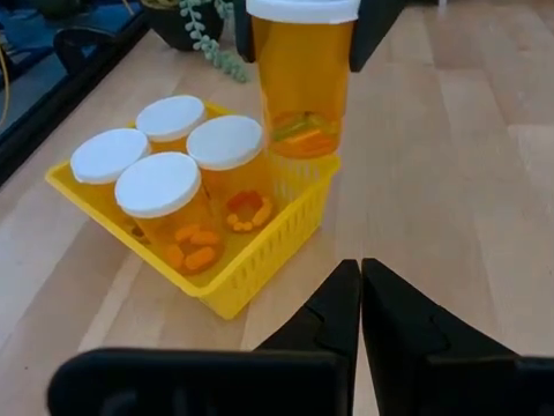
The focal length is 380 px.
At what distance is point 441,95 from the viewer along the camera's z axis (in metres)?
0.35

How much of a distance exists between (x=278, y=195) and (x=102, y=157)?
0.11m

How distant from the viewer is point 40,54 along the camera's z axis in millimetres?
2777

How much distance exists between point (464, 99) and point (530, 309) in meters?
0.22

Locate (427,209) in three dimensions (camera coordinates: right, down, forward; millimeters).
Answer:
(106, 1, 253)

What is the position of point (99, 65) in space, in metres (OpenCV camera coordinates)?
(-0.206, -0.167, 0.460)

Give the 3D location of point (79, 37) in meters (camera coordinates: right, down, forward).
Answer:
(-0.241, -0.209, 0.484)

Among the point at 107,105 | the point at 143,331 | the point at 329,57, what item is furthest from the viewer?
the point at 107,105

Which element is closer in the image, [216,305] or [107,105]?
[216,305]

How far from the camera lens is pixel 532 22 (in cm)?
43.0

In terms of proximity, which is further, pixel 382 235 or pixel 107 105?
pixel 107 105

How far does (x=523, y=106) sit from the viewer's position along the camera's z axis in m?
0.32

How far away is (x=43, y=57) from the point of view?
2.77m

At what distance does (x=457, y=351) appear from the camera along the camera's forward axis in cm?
5.4

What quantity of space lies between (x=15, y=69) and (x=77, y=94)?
282.6 cm

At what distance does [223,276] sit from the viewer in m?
0.17

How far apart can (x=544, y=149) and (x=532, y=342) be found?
0.563 feet

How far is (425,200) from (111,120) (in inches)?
12.26

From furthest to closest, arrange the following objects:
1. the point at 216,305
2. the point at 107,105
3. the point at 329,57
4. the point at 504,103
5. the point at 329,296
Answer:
the point at 107,105
the point at 504,103
the point at 216,305
the point at 329,57
the point at 329,296

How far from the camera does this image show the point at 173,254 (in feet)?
0.74

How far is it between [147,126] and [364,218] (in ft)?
0.51

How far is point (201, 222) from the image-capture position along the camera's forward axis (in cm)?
22.1

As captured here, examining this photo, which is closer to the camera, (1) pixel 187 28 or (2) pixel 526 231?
(2) pixel 526 231
